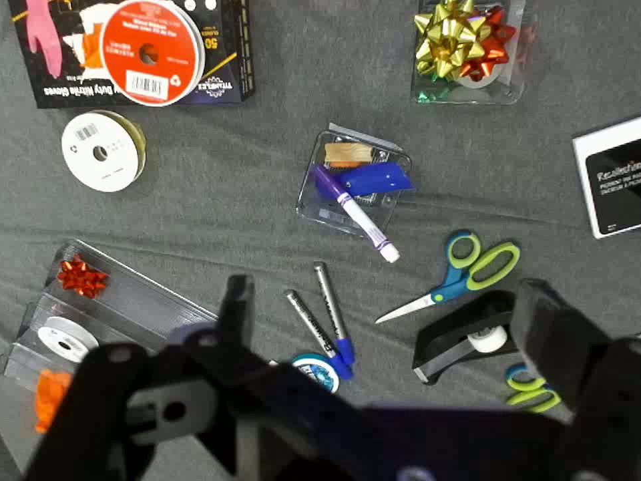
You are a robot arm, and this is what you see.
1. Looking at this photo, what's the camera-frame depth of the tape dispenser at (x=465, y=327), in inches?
Approx. 24 inches
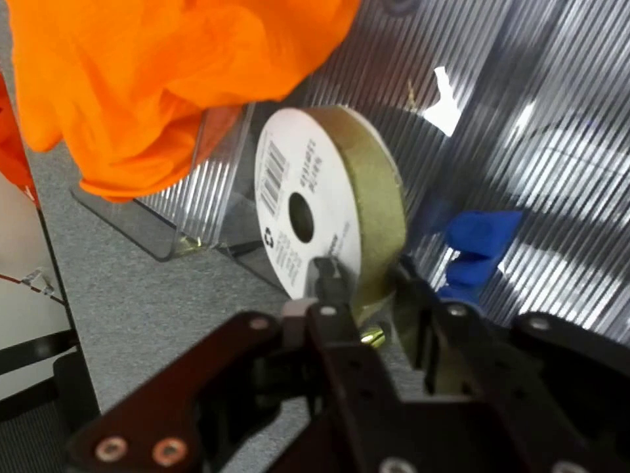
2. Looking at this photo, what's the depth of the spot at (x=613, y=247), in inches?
Approx. 8 inches
